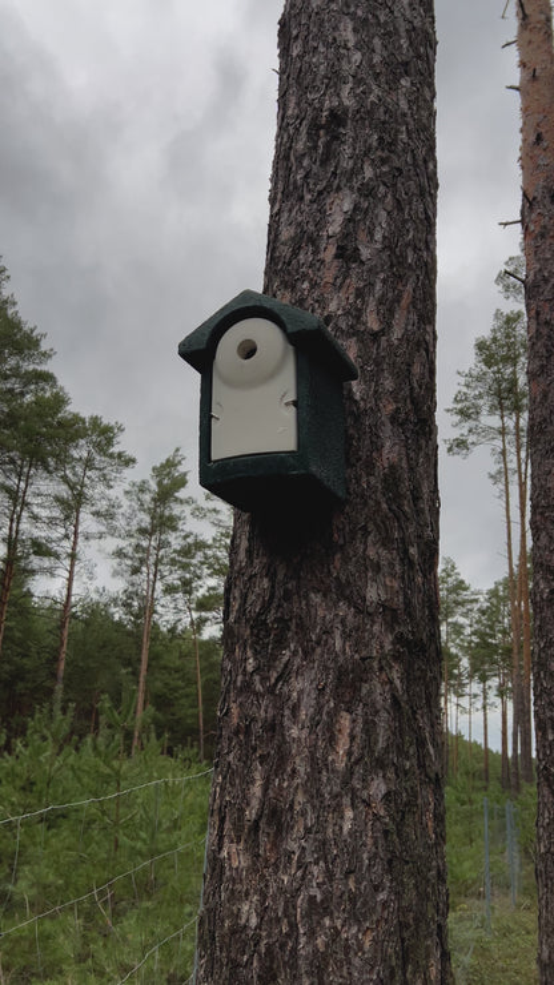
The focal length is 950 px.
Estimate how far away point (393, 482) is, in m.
1.35
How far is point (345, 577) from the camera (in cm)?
132.5
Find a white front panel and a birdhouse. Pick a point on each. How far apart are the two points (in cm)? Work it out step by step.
White front panel: at (253, 392), depth ≈ 132.4 cm
Birdhouse: at (269, 405), depth ≈ 131.7 cm
Gap across the image ≈ 2.9 cm
Depth gap = 132.4 − 131.7 = 0.7 cm
Straight-line distance = √(gap across the image² + depth gap²) = √(2.9² + 0.7²) = 3.0 cm
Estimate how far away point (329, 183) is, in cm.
141.7
